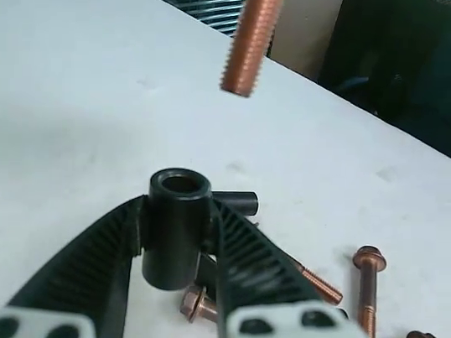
Edge to edge, how wide is the black sleeve?
~0.020 m.
Next: overall length of the black sleeve.
~0.039 m.
depth of the black sleeve
~0.112 m.
